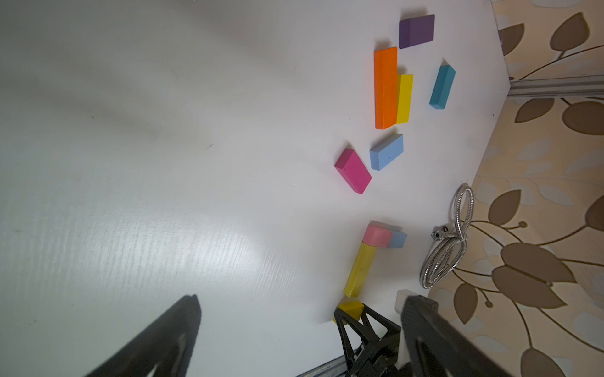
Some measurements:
Estimate the camera's range to the blue block at pixel (397,238).
392 millimetres

Length of the straight line joining the pink block at pixel (378,234) and the spot at pixel (307,356)?
221 millimetres

which one closer to camera, the spot at pixel (122,57) or the spot at pixel (399,85)?
the spot at pixel (122,57)

Give me the direct distance from the blue block at pixel (397,238) to the spot at pixel (172,339).
390 millimetres

